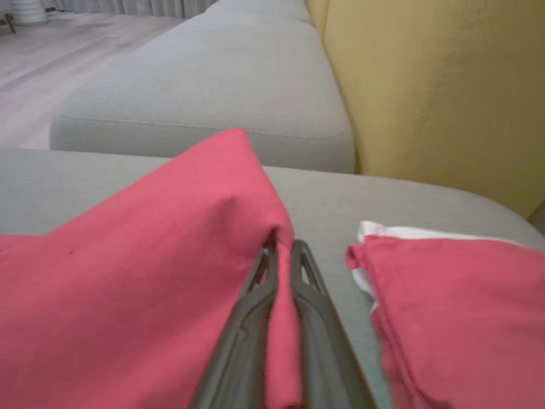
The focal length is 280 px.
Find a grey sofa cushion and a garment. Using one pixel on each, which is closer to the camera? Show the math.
Grey sofa cushion: pixel (233, 71), depth ≈ 58.3 cm
Garment: pixel (125, 331), depth ≈ 11.7 cm
Comparison: 11.7 < 58.3
Closer: garment
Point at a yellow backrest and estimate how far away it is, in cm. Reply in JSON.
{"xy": [488, 84], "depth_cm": 34.0}
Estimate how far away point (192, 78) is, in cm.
54.1
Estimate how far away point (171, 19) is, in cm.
280.8
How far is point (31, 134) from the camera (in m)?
1.031
